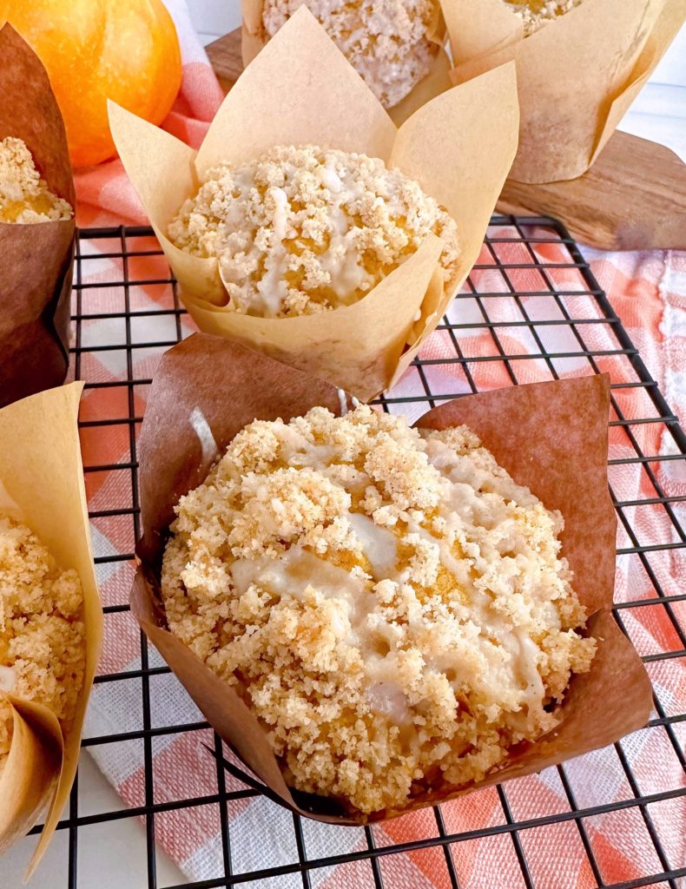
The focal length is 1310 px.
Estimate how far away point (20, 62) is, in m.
0.29
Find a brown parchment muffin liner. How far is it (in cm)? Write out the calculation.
Location: (504, 427)
Endpoints: (141, 448), (647, 675)
Size in pixels = √((647 - 141)² + (675 - 448)²) = 555 px
Physical size ≈ 10.5 cm
Depth = focal length · physical size / size in pixels = 1310 · 10.5 / 555 = 24.8 cm
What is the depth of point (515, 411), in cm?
25.6
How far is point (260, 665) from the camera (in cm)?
22.2
